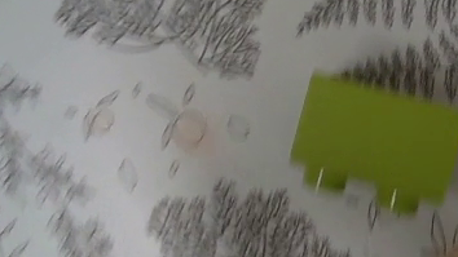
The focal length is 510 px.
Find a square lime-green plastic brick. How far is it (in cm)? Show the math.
Pixel: (393, 141)
Edges: (299, 125), (453, 167)
Apparent size = sqrt((453 - 299)^2 + (167 - 125)^2) = 160 px
Real size: about 3.1 cm
Depth = focal length * real size / apparent size = 510 * 3.1 / 160 = 9.9 cm
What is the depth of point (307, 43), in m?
0.131
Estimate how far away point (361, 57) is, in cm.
12.9
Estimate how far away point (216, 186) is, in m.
0.138
